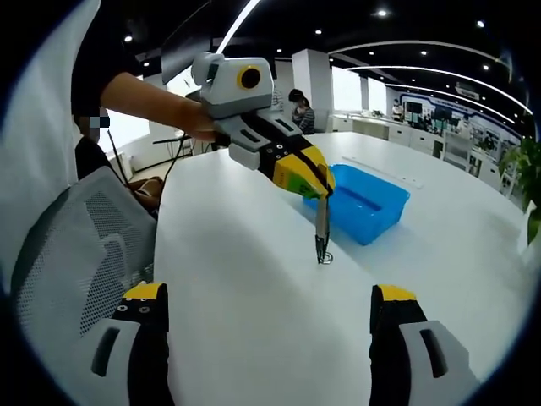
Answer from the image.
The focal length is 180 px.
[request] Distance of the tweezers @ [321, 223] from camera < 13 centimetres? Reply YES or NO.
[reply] NO
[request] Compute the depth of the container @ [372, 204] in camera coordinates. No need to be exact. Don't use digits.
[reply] twenty-nine centimetres
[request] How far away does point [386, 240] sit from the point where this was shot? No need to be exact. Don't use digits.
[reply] twenty-two centimetres
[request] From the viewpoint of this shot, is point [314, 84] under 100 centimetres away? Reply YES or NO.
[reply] NO
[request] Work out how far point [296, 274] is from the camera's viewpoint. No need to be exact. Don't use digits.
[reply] nineteen centimetres
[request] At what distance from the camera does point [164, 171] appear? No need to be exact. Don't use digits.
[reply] three hundred twenty-seven centimetres
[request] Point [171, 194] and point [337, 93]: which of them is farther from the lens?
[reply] point [337, 93]
